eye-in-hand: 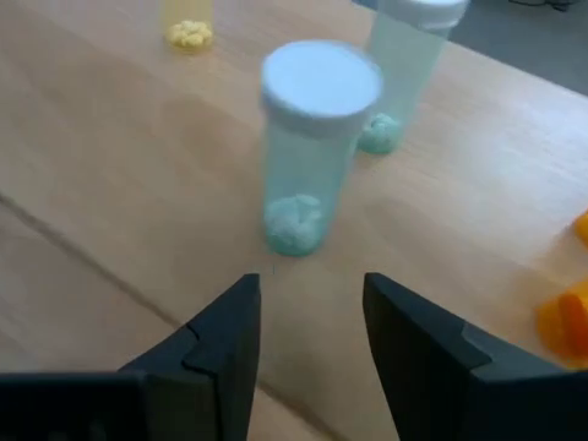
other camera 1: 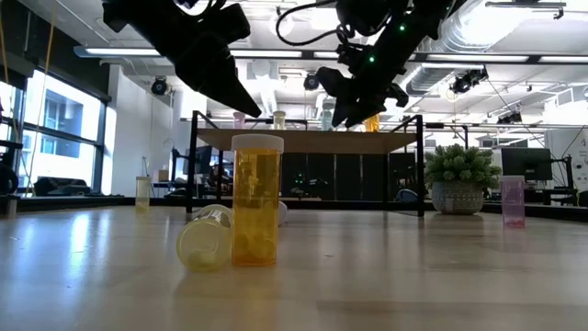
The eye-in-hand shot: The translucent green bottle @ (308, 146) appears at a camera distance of 90 mm.
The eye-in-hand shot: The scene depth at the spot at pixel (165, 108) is 163 mm.
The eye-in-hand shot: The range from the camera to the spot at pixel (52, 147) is 146 mm.
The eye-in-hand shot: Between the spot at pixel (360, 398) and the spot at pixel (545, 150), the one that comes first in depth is the spot at pixel (360, 398).
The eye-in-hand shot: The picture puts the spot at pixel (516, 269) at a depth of 138 mm.
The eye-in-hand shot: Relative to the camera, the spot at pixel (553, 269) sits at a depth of 140 mm.
